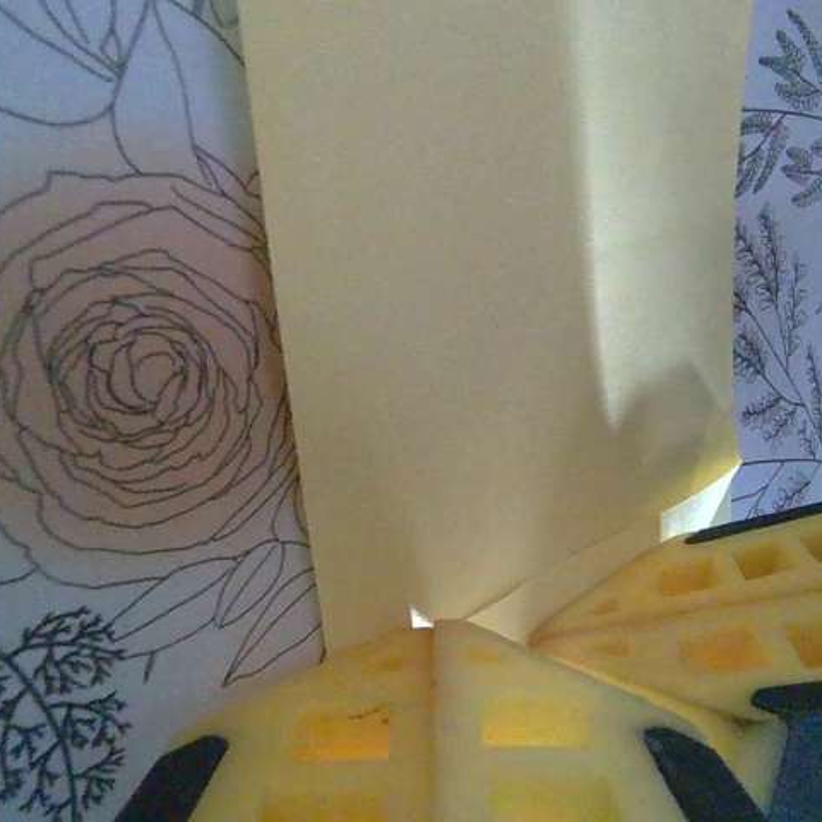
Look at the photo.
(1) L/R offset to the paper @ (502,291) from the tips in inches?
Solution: 0.4 inches right
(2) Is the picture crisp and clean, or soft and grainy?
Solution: Soft and grainy
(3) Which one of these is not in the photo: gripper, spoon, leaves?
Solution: Spoon
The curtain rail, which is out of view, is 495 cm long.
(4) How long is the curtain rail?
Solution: 495 cm
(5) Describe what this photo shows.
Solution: A pale yellow, folded sheet stands out against a white surface printed with dark line drawings of a rose, leaves and sprigs. Yellow gripper fingers with rectangular openings and black edges reach in from the bottom and right, touching or close to the sheet's lower end. A band of brighter light falls along the right side of the sheet.
